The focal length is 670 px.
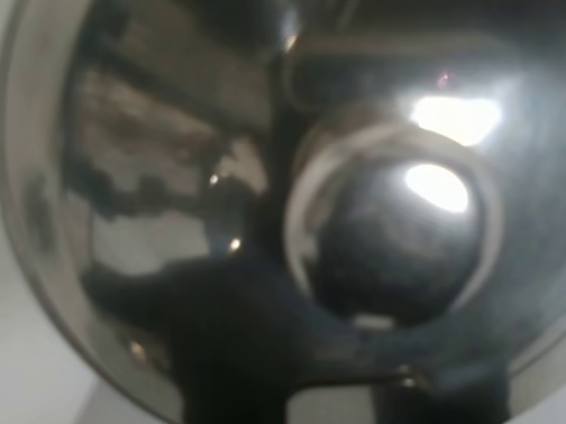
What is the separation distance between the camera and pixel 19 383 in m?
0.260

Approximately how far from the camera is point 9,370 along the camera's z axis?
251 millimetres

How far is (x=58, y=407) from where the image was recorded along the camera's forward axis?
29.2 centimetres

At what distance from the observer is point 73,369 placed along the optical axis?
0.285 m

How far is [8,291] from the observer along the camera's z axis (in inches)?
8.93
